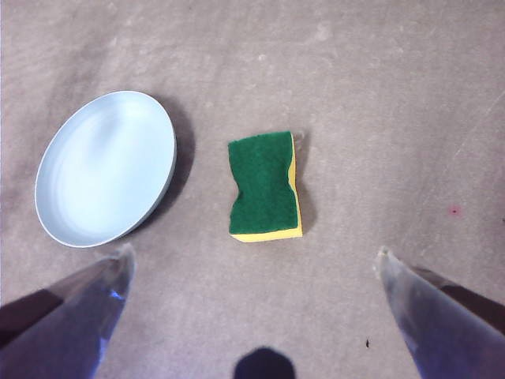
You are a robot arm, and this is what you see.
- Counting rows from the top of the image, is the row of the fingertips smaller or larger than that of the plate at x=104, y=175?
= Larger.
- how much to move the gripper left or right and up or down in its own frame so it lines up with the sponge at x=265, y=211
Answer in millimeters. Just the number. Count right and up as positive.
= (7, -66)
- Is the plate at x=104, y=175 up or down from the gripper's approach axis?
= down
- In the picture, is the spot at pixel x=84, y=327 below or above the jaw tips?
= Below.
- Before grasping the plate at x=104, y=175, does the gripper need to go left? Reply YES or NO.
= YES.
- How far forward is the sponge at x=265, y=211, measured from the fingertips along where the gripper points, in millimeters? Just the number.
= 184
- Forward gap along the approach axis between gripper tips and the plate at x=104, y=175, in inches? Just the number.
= 12.0
